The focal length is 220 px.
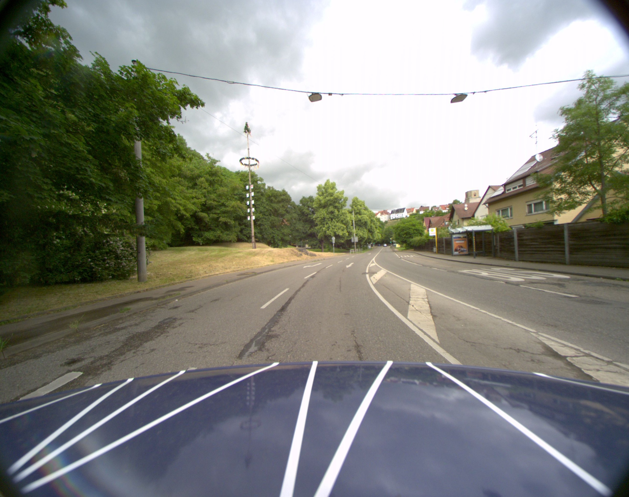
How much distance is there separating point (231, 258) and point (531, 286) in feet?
66.9

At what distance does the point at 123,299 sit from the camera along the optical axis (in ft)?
25.3

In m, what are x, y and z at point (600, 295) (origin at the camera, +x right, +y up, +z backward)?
(8.32, -1.31, -6.45)

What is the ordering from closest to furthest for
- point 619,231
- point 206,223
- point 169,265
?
point 619,231, point 169,265, point 206,223

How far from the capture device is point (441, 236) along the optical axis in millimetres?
29395

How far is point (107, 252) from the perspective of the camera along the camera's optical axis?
32.0 feet

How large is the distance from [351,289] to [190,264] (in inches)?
499

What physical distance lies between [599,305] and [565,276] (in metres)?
4.64

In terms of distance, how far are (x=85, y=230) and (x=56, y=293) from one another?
3399 millimetres

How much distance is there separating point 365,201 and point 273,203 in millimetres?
29146

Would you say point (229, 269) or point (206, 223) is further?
point (206, 223)

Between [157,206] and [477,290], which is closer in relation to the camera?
[477,290]

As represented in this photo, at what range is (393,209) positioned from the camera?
36.8 m

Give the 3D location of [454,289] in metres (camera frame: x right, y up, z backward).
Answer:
(5.09, -1.43, -8.11)

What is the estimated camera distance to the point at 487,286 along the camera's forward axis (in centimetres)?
856

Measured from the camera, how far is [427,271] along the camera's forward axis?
45.7 ft

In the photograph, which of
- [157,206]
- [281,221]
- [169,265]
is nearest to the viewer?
[169,265]

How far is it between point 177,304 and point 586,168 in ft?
60.9

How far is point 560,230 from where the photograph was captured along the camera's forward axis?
11.2 meters

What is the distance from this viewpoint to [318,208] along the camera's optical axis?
153 ft

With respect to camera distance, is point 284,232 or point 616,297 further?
point 284,232

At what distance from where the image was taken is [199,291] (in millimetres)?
8858

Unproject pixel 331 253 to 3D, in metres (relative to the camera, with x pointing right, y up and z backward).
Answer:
(2.97, -0.54, -40.86)
